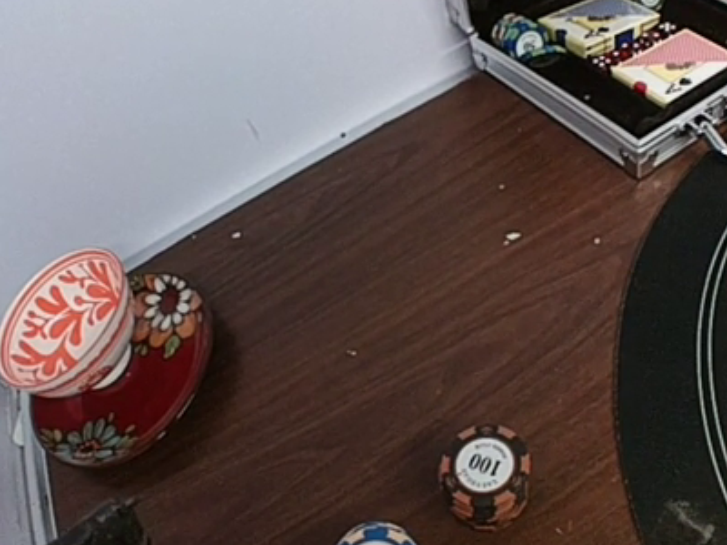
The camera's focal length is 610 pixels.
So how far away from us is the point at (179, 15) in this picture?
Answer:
about 41.1 cm
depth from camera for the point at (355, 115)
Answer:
about 52.7 cm
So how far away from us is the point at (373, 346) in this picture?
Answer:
about 37.1 cm
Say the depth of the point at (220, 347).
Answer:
about 40.8 cm
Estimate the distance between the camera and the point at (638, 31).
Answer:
about 45.6 cm
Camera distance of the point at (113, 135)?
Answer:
about 44.7 cm
